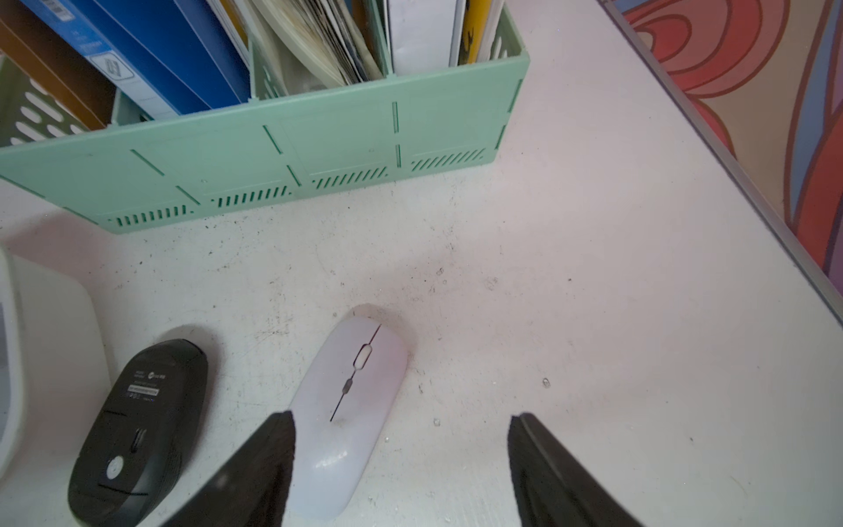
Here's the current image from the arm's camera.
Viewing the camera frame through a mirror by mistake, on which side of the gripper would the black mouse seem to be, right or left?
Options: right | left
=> right
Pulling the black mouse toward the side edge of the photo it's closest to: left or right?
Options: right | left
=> left
